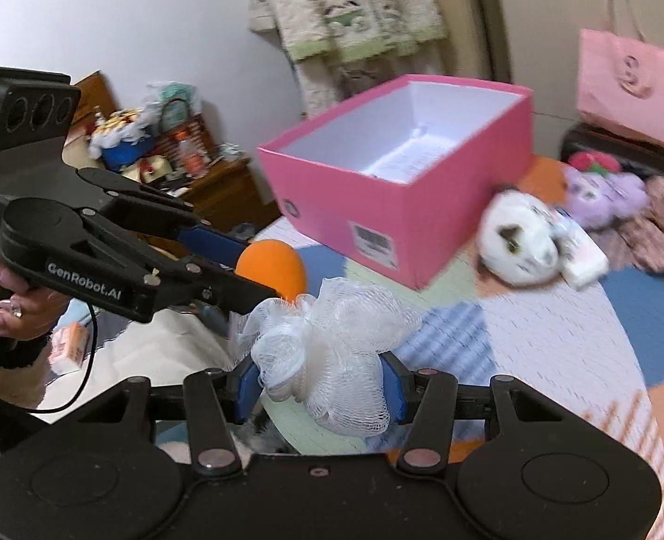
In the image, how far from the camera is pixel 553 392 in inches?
7.63

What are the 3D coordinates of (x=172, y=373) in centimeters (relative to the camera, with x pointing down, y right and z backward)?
(20.2, -31.1, -61.0)

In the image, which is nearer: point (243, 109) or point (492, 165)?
point (492, 165)

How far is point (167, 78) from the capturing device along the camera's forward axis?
1132mm

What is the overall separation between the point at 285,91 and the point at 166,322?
3.954 feet

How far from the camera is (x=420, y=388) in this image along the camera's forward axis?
100 millimetres

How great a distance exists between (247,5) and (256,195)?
34.91 inches

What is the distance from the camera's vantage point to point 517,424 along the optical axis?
0.204 feet

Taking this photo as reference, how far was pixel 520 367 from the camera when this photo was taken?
218 millimetres

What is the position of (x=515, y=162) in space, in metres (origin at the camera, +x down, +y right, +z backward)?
(-0.126, 0.214, -0.352)

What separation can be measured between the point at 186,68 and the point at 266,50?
0.37 metres

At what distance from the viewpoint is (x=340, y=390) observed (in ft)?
0.40

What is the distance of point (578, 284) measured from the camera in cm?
24.1

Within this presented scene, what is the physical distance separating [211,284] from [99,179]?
0.362ft

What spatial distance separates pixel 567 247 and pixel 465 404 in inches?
9.65

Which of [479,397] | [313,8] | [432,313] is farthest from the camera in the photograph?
[313,8]

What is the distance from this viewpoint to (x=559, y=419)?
62 mm

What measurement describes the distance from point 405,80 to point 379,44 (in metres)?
0.56

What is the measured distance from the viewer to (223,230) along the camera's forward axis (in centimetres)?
116.9

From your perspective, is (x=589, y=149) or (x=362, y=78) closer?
(x=589, y=149)

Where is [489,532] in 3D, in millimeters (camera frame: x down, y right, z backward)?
(37, 23, -35)

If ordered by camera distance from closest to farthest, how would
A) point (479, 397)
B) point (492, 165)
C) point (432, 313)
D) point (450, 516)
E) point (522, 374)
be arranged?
point (450, 516)
point (479, 397)
point (522, 374)
point (432, 313)
point (492, 165)

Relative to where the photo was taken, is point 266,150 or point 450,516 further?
point 266,150
